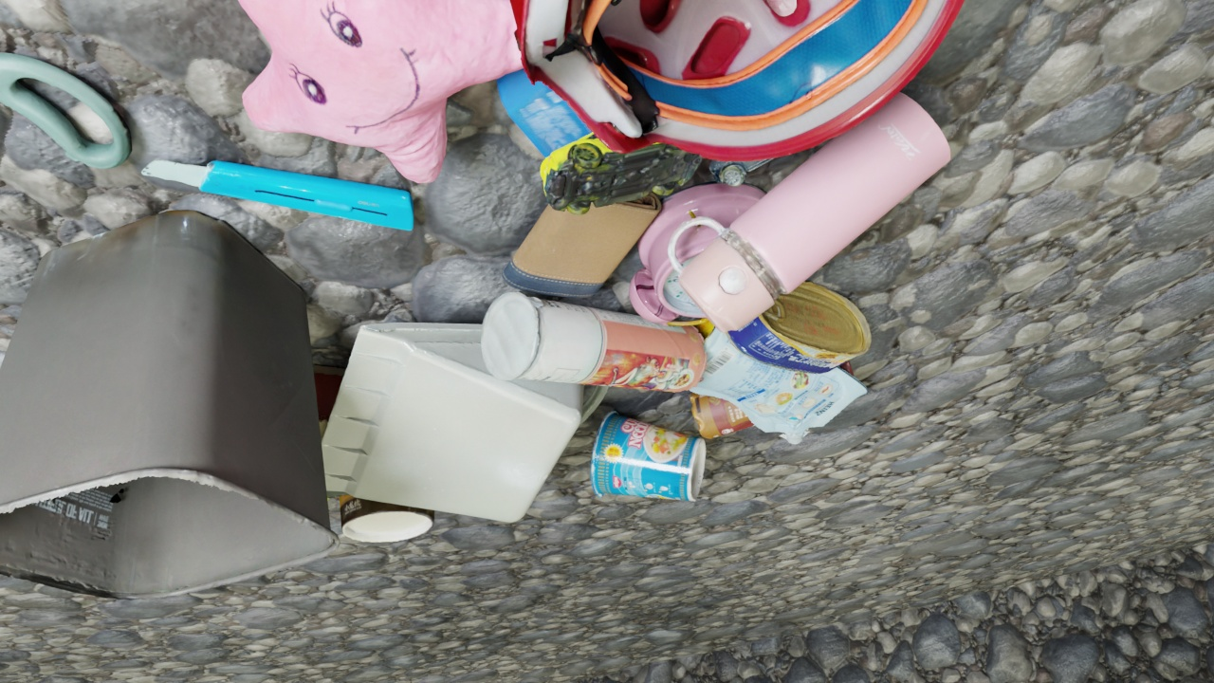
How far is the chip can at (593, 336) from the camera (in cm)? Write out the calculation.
Edge pixels: (481, 336), (706, 352)
Real size parallel to the image plane ≈ 19.8 cm
Size in pixels = √((706 − 481)² + (352 − 336)²) = 226 px
Focal length ≈ 870 px
Depth = focal length × real size ÷ size in pixels = 870 × 19.8 ÷ 226 = 76.2 cm
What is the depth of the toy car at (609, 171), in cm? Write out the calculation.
Edge pixels: (543, 190), (701, 158)
Real size parallel to the image plane ≈ 9.9 cm
Size in pixels = √((701 − 543)² + (190 − 158)²) = 161 px
Depth = focal length × real size ÷ size in pixels = 870 × 9.9 ÷ 161 = 53.5 cm
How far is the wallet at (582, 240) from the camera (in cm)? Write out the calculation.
Edge pixels: (505, 278), (661, 203)
Real size parallel to the image plane ≈ 13.6 cm
Size in pixels = √((661 − 505)² + (278 − 203)²) = 173 px
Depth = focal length × real size ÷ size in pixels = 870 × 13.6 ÷ 173 = 68.4 cm
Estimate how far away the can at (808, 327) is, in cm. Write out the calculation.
Edge pixels: (729, 333), (871, 333)
Real size parallel to the image plane ≈ 13.2 cm
Size in pixels = 871 − 729 = 142 px
Depth = focal length × real size ÷ size in pixels = 870 × 13.2 ÷ 142 = 80.9 cm
